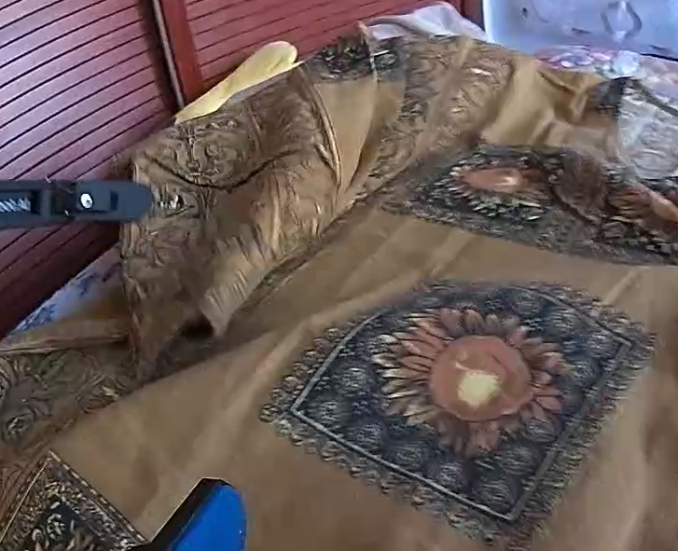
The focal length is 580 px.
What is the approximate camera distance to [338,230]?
306mm

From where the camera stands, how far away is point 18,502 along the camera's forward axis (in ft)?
0.66

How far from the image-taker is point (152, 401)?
0.24 metres

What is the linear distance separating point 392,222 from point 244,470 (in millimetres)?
152

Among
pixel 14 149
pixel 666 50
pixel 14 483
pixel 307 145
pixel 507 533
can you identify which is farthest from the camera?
pixel 666 50

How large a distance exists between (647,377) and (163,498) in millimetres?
190

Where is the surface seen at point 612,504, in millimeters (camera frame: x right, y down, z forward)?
(86, 75, 160)

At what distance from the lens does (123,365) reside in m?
0.27

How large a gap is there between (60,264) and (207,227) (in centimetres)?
53.9

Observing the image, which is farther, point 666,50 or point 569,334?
point 666,50

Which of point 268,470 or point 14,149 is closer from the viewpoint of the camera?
point 268,470

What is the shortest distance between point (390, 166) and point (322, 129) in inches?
2.02

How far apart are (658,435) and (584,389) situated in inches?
1.37

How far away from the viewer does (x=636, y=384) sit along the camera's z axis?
0.630 feet

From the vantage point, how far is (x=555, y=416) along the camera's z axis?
0.637 ft

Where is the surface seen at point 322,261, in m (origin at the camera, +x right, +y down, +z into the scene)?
(-0.009, -0.007, 0.292)

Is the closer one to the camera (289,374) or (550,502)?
(550,502)

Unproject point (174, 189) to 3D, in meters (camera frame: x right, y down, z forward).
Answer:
(-0.099, -0.051, 0.331)

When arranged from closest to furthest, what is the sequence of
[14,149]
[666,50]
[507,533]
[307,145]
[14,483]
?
[507,533] → [14,483] → [307,145] → [14,149] → [666,50]

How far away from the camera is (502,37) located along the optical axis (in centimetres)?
208.5

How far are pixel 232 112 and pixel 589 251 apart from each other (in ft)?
0.82

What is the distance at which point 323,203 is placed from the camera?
318 mm

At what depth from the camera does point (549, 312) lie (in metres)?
0.23
